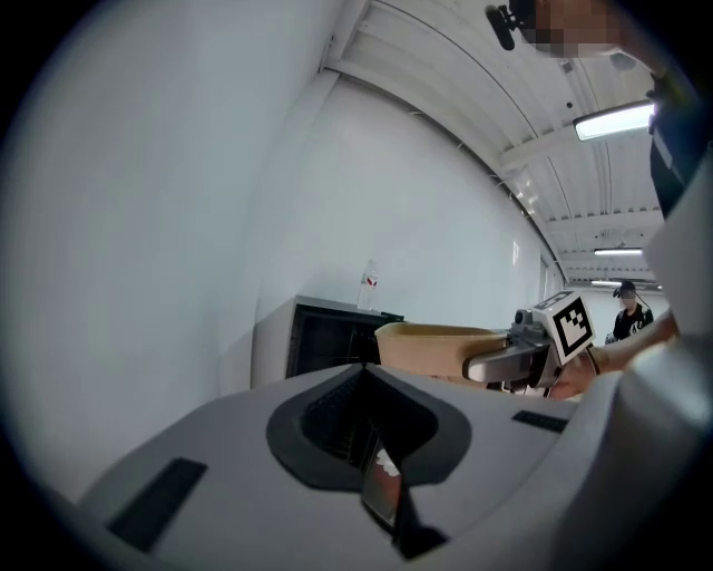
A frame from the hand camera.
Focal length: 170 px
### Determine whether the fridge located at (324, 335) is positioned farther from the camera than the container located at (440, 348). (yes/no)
yes

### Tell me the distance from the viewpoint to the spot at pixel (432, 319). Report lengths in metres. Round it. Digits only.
1.20

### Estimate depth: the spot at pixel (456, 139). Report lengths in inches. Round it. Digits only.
48

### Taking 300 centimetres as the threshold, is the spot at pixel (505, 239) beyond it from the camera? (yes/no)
no

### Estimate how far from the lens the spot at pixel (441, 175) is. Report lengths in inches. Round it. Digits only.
47

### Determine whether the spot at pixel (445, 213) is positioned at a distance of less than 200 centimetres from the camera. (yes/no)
yes

